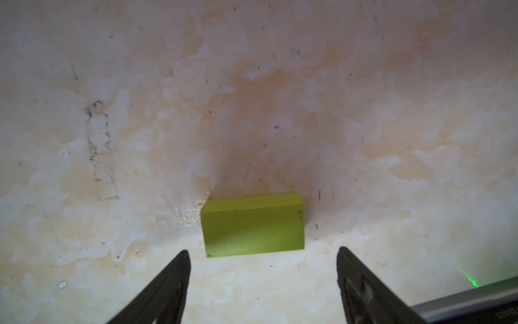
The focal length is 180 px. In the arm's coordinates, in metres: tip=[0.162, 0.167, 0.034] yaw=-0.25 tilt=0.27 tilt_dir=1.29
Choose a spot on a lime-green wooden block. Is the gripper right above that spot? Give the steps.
Lime-green wooden block: pixel (258, 224)
Where the gripper would land: (261, 246)
Offset right in the image ≈ -0.001 m
Offset up in the image ≈ 0.013 m
Image right, in the arm's axes = (cos(yaw), sin(yaw)) = (cos(-0.25), sin(-0.25)) = (0.969, -0.247)
Image up, in the arm's axes = (-sin(yaw), cos(yaw)) = (0.247, 0.969)
Move = offset right * image right + offset up * image up = -0.001 * (0.969, -0.247) + 0.013 * (0.247, 0.969) = (0.002, 0.013) m
New position = tip + move = (0.162, 0.167) + (0.002, 0.013) = (0.164, 0.180) m
Distance to move = sqrt(0.002^2 + 0.013^2) = 0.013 m
Lined up (within 0.02 m)? 0.013 < 0.02, so yes
